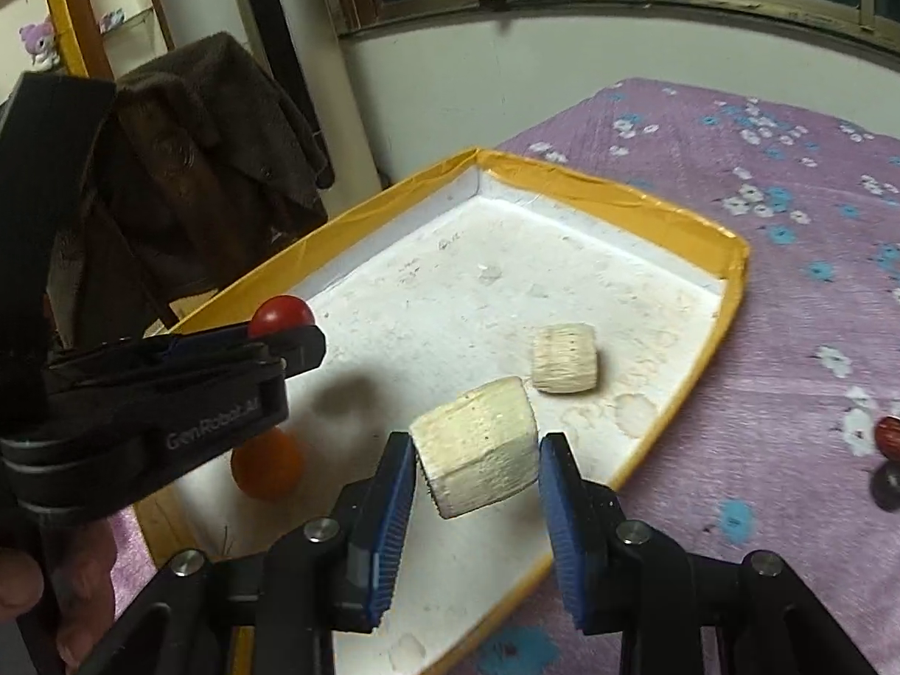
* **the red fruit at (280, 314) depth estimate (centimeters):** 18
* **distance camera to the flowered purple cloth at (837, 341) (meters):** 0.20
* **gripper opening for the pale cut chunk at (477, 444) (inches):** 1
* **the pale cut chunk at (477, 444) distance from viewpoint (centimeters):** 11
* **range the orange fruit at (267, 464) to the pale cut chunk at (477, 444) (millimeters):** 111
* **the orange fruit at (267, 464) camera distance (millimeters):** 171
